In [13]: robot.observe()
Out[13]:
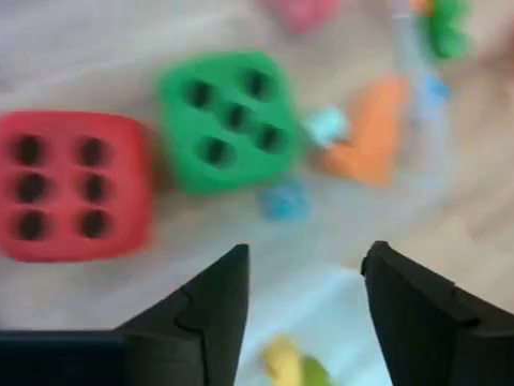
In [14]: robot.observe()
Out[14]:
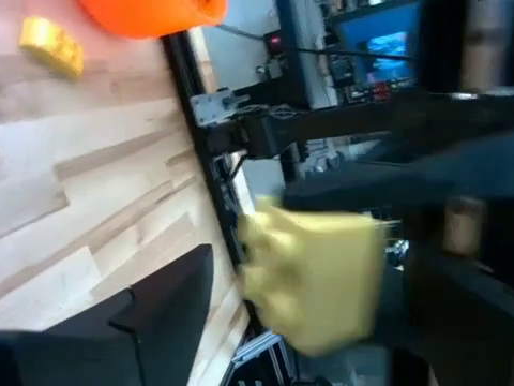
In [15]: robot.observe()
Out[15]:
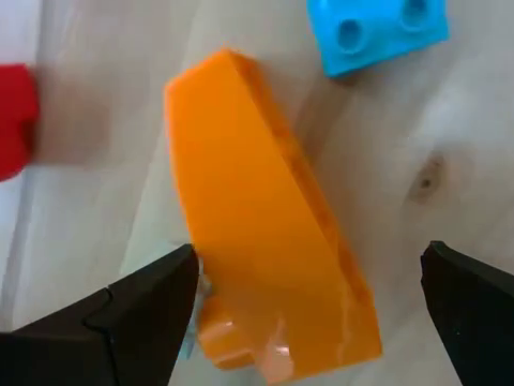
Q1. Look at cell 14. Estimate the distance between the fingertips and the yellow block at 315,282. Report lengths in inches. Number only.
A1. 1.1

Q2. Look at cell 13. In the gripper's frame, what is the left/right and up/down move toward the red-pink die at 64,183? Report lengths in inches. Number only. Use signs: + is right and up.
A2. -4.6, 0.0

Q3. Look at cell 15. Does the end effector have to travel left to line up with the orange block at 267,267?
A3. yes

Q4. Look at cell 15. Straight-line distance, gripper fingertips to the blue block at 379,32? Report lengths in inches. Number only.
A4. 2.6

